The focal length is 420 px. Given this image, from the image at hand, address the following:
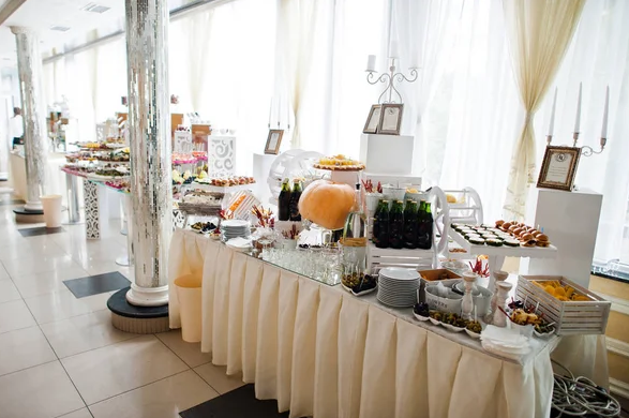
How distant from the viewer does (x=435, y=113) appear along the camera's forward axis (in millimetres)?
3682

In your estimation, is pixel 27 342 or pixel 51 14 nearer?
pixel 27 342

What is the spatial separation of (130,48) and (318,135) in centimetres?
235

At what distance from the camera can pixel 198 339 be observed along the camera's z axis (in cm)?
292

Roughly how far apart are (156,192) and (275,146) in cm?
146

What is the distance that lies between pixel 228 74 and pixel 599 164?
498 centimetres

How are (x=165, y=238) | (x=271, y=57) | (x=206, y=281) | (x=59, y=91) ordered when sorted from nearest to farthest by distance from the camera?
(x=206, y=281)
(x=165, y=238)
(x=271, y=57)
(x=59, y=91)

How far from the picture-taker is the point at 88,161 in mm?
5419

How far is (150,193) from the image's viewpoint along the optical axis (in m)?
3.01

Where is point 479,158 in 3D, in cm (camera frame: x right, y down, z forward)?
(135, -42, 347)

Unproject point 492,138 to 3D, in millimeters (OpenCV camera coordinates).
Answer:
(1413, -558, 3378)

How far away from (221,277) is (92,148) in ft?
14.9

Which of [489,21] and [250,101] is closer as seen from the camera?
[489,21]

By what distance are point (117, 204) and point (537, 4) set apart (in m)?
6.07

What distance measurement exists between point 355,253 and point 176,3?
5.67m

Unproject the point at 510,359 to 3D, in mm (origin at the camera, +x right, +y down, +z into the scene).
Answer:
(627, 481, 1359)

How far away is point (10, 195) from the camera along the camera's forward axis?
8.35 m

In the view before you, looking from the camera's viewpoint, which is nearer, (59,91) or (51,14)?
(51,14)

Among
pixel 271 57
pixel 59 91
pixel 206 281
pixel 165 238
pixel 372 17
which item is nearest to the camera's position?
pixel 206 281

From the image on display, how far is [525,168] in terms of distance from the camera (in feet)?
9.84

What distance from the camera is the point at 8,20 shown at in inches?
236

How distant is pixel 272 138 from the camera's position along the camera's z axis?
4.28m

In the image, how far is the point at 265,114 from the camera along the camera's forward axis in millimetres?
5735
